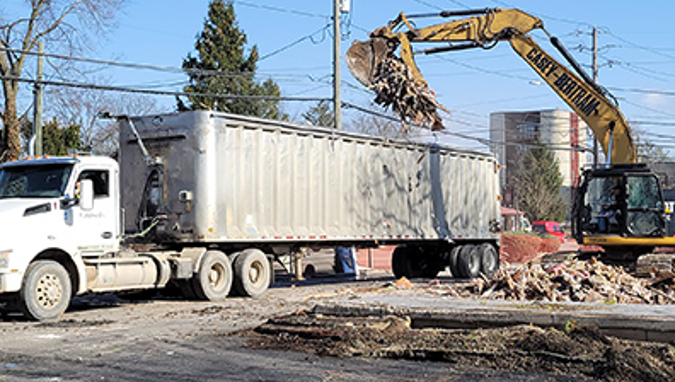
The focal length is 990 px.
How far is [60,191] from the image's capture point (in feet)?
57.1

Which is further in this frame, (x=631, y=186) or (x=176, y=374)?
(x=631, y=186)

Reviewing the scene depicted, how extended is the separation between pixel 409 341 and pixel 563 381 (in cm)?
252

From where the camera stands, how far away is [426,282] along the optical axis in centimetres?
2485

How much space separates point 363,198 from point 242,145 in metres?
4.54

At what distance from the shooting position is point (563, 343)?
11.3m

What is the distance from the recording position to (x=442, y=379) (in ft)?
34.2

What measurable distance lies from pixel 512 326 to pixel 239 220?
8630 mm

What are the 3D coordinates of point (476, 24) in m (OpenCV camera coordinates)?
(3.25, -3.89, 23.26)

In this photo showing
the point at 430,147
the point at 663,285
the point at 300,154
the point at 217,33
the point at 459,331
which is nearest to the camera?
the point at 459,331

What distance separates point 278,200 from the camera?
21.0 m

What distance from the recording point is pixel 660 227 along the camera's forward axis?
22736 millimetres

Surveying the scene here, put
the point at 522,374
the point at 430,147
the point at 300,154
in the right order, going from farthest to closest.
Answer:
the point at 430,147, the point at 300,154, the point at 522,374

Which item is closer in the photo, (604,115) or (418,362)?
(418,362)

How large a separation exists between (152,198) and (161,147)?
3.37 ft

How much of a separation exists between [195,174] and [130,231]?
1759 mm

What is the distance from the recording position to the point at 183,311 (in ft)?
59.7

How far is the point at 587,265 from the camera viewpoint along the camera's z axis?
1715 cm

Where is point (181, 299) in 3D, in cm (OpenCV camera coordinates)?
(-326, 226, 2065)

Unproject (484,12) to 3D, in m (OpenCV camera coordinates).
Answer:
(3.43, -4.15, 23.16)

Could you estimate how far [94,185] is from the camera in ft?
58.9

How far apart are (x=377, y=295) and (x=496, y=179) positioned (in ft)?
48.1
